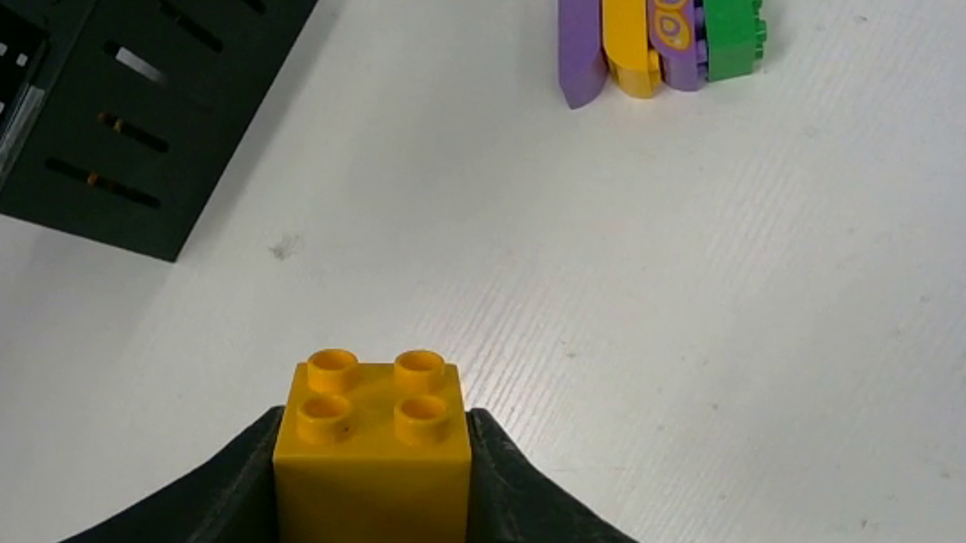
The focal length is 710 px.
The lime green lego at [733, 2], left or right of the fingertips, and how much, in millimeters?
147 mm right.
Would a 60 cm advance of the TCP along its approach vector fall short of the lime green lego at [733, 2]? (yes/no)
No.
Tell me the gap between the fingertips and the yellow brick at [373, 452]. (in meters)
0.040 m.
